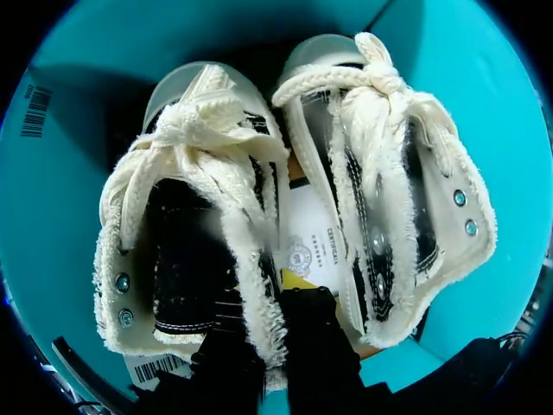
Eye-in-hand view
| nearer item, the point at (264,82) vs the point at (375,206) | The point at (375,206) |
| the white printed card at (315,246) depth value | 15.0 centimeters |
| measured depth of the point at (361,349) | 15.7 centimeters |
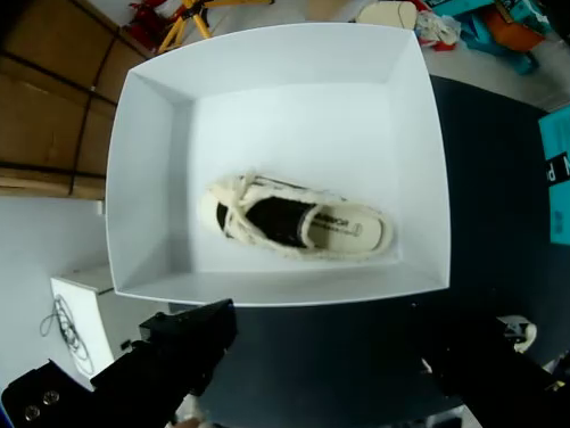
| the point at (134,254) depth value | 28.3 centimeters |
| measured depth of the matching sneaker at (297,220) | 27.5 centimeters |
